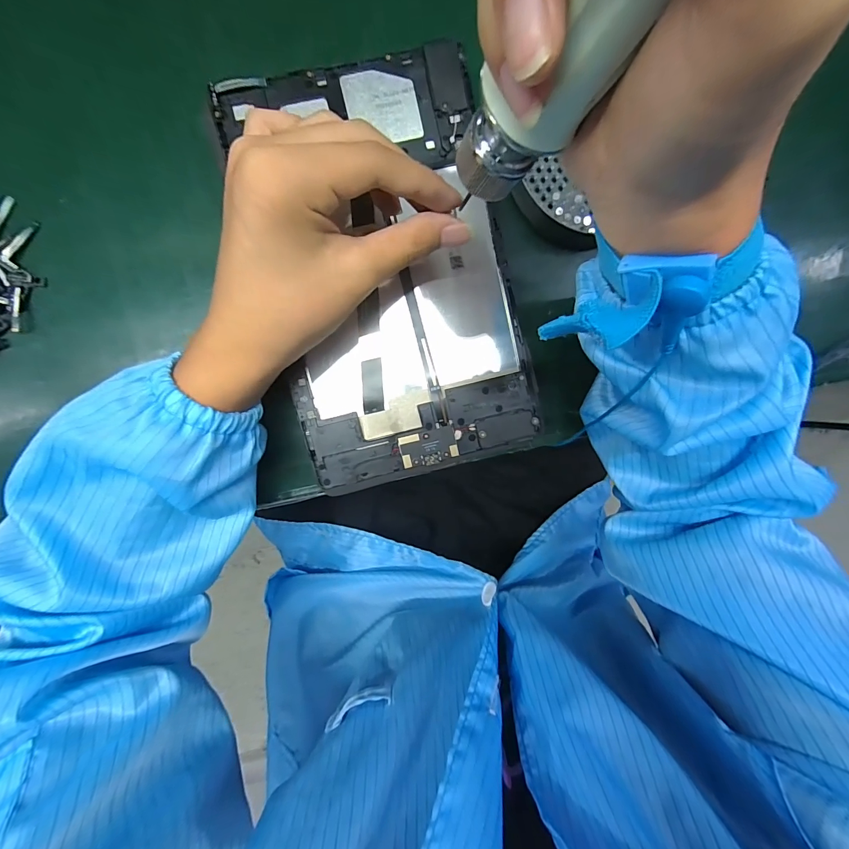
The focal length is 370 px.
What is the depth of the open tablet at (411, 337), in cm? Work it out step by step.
Opposite edges: (323, 68), (397, 481)
Real span ≈ 26.2 cm
Span in the image = √((397 - 323)² + (481 - 68)²) = 420 px
Depth = focal length · real span / span in the image = 370 · 26.2 / 420 = 23.1 cm
